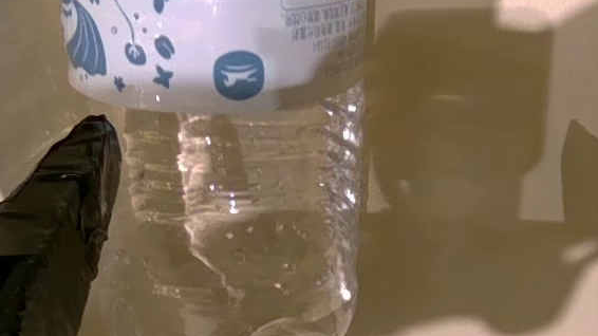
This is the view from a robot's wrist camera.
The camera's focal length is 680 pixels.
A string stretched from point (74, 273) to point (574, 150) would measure 127 mm.
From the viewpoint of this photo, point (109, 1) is 126 mm away.
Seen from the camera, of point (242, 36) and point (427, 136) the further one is point (427, 136).
